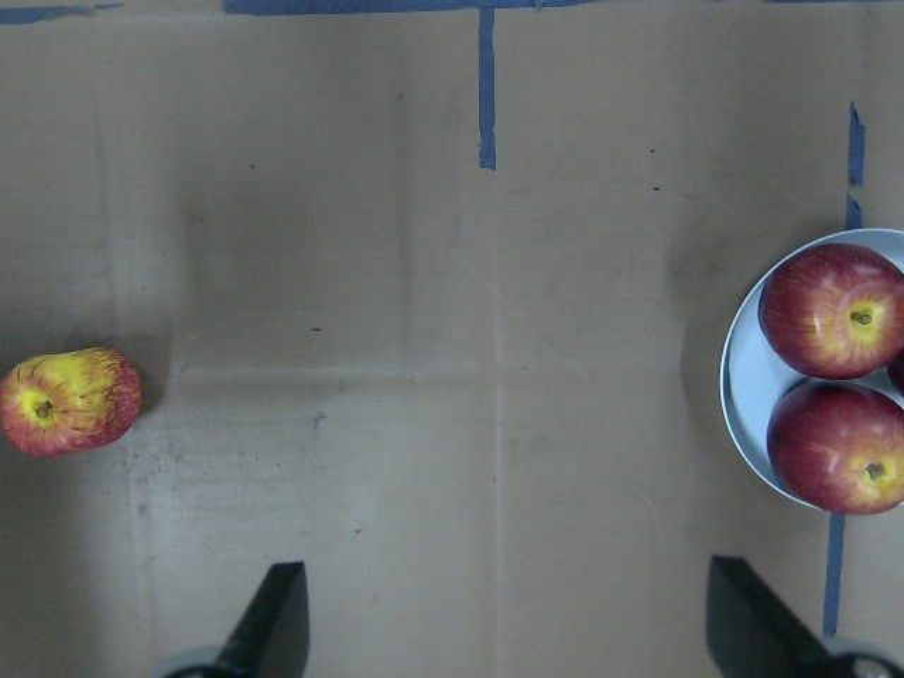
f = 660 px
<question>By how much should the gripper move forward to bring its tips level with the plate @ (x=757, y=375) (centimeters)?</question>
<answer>26.8 centimeters</answer>
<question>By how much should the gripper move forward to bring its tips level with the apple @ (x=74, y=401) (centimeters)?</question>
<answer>21.8 centimeters</answer>
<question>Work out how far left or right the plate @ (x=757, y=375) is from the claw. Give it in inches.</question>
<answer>7.2 inches to the right</answer>
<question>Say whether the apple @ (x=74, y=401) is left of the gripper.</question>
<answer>yes</answer>
